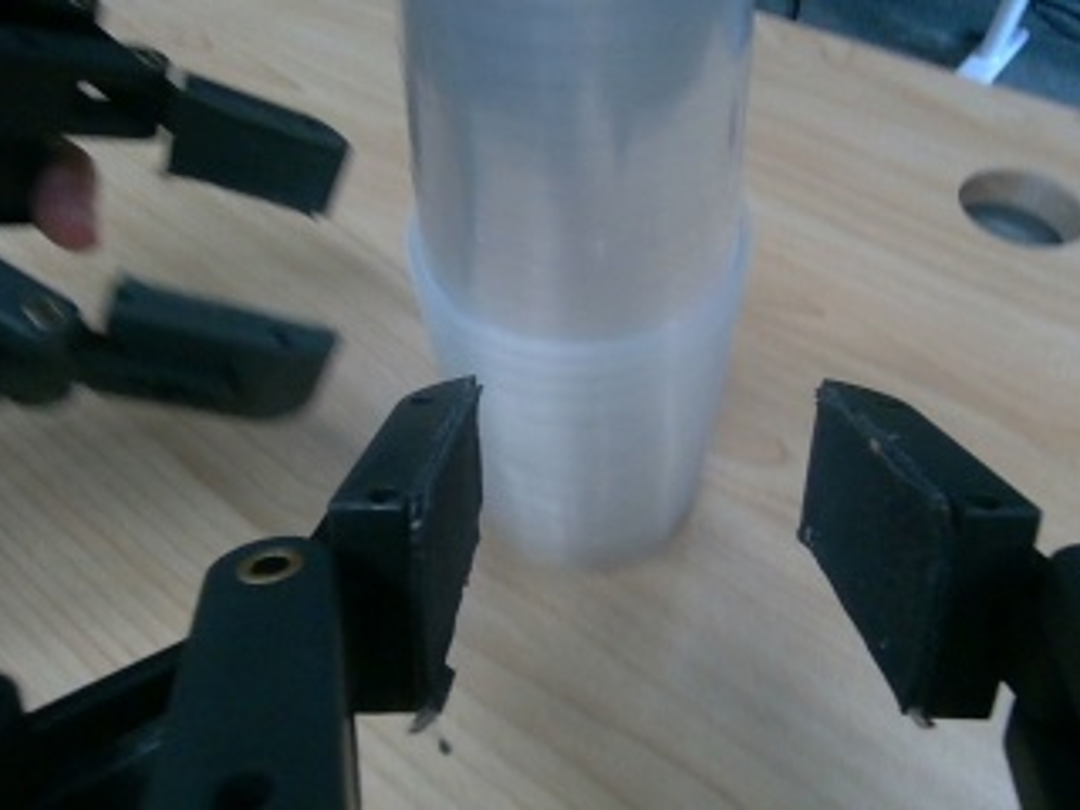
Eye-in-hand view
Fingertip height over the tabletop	102 millimeters
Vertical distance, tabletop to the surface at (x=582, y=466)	55 millimeters
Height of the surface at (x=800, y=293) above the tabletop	0 millimeters
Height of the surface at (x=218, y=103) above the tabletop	99 millimeters
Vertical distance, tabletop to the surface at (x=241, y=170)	83 millimeters
